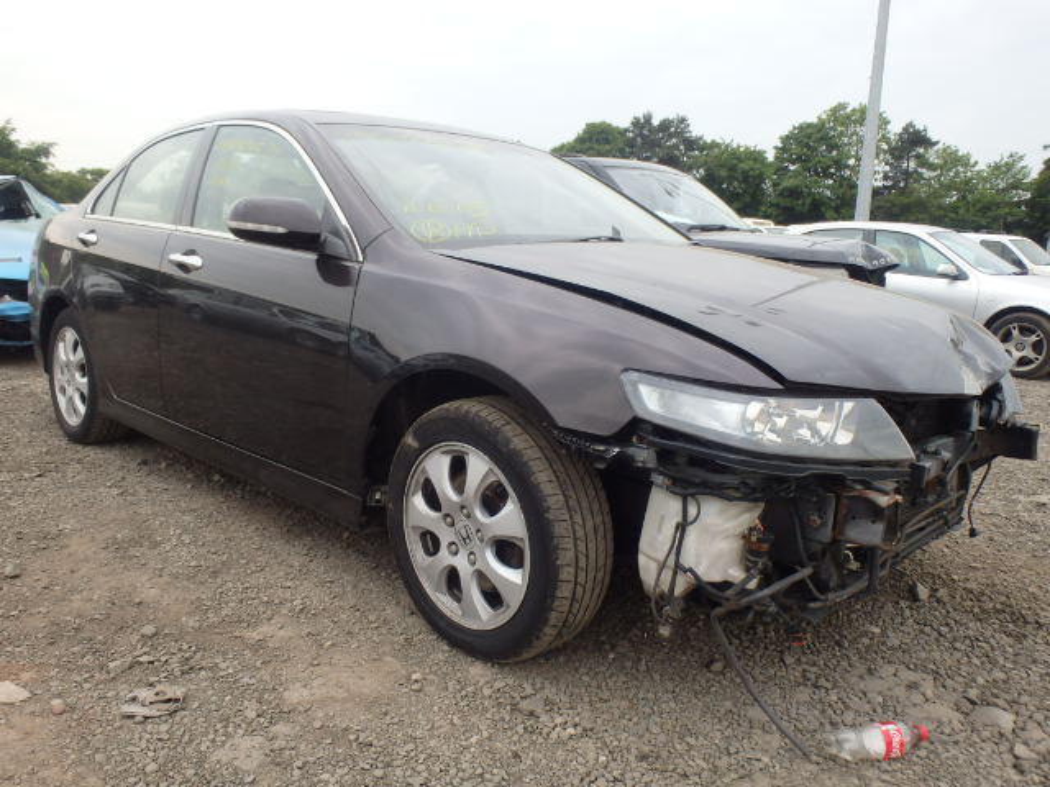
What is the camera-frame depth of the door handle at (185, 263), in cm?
280.1
